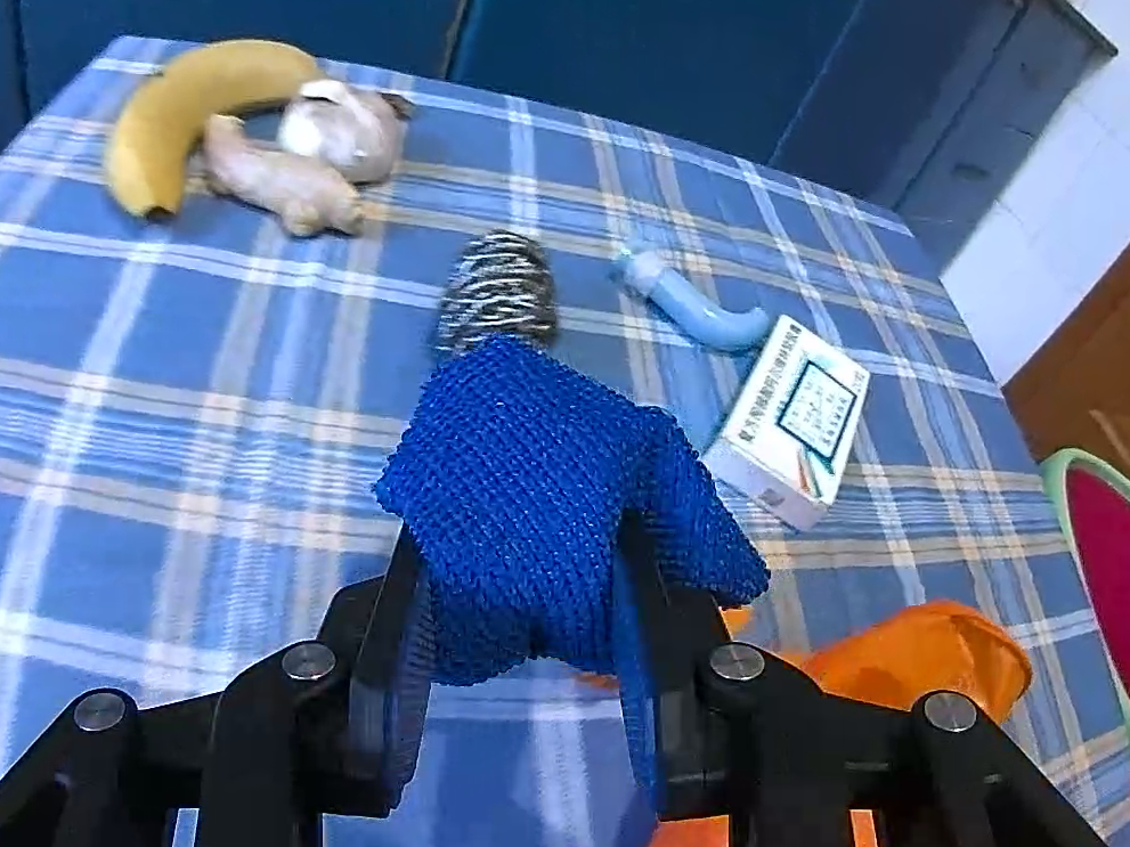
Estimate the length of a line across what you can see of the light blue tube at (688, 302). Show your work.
Physical size ≈ 7.3 cm
Endpoints: (614, 261), (760, 342)
Apparent size = √((760 - 614)² + (342 - 261)²) = 167 px
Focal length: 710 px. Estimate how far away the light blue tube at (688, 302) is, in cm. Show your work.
Distance = focal length · physical size / apparent size = 710 · 7.3 / 167 = 31.0 cm
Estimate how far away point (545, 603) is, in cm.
10.5
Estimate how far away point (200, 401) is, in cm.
21.0
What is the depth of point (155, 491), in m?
0.184
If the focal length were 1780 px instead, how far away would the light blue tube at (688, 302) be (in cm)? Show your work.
Distance = focal length · physical size / apparent size = 1780 · 7.3 / 167 = 77.8 cm
